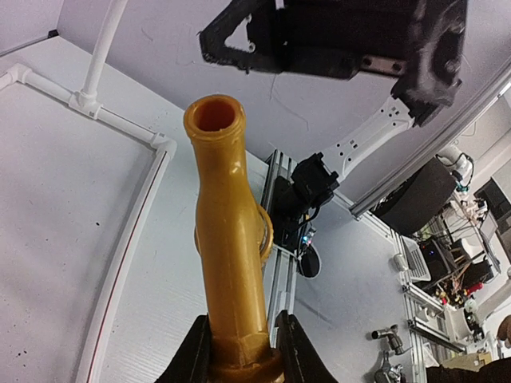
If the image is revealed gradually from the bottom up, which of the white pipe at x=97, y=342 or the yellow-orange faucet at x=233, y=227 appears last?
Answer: the yellow-orange faucet
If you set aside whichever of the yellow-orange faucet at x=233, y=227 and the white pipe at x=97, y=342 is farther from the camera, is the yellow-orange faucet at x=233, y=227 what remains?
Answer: yes
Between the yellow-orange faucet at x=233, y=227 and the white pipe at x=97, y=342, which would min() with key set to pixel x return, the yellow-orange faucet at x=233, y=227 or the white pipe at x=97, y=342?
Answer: the white pipe
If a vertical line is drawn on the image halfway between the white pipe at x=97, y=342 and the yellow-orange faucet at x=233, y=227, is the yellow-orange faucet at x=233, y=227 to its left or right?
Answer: right
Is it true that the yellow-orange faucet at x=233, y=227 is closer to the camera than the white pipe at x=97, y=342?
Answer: yes
